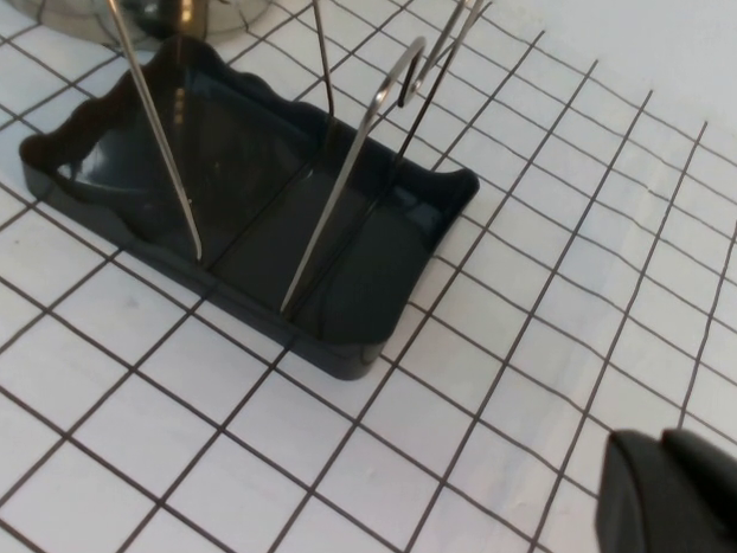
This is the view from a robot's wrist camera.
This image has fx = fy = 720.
Q: In terms of depth, which comes first from the camera: the spot at pixel (408, 492) or the rack near (348, 191)?
A: spot at pixel (408, 492)
Q: Please report the distance between the lens and the spot at pixel (198, 352). Answer in cm. Number only.
A: 34.0
Q: the depth at the spot at pixel (402, 23)? Answer in cm. Number only.
A: 53.2
